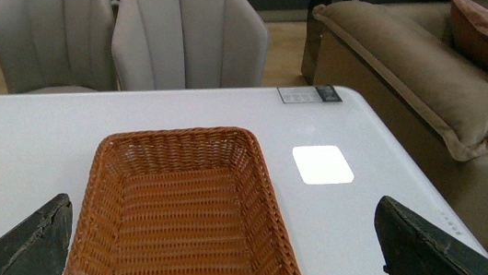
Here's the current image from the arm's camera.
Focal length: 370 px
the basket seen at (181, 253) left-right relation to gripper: Left.
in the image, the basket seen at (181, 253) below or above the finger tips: Below.
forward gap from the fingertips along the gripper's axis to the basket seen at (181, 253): 24.4 centimeters.
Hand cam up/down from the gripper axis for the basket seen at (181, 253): Down.
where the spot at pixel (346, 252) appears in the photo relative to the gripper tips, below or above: Below.
